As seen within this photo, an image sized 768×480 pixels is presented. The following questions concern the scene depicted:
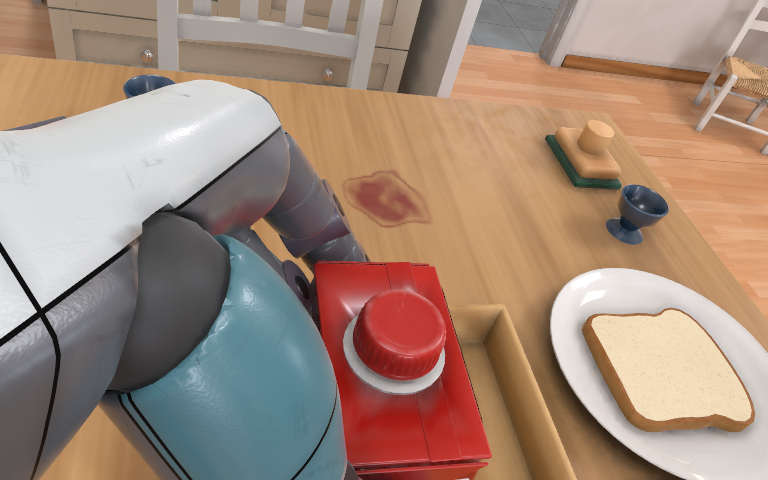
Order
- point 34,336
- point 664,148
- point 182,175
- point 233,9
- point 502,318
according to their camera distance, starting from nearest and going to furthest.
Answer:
point 34,336 < point 182,175 < point 502,318 < point 233,9 < point 664,148

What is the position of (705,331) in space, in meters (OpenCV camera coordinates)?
(0.270, 0.077, 0.506)

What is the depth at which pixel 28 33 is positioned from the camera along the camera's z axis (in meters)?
1.968

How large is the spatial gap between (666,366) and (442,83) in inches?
54.98

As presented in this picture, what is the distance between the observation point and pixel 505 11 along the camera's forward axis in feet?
10.011

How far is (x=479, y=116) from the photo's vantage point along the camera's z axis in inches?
28.28

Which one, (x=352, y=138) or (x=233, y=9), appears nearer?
(x=352, y=138)

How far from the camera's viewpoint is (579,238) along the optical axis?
59.1 cm

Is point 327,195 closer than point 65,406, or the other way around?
point 65,406

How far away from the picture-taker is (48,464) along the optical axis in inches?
3.14

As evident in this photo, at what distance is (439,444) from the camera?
0.165m

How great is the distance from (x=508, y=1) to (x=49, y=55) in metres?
2.227

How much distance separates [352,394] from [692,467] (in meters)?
0.345

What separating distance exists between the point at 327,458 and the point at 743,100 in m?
3.376

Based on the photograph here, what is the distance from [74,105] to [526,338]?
46.1 cm

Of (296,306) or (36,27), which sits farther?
(36,27)

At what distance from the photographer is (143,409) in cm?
9.4

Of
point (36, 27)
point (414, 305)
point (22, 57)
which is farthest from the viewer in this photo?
point (36, 27)

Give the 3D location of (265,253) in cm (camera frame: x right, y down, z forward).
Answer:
(-3.7, 0.4, 18.9)

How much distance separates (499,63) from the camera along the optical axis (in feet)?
8.530

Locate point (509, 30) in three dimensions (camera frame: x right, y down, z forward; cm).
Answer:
(60.1, -100.4, 288.6)

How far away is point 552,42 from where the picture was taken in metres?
2.664

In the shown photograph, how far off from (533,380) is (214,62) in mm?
1628
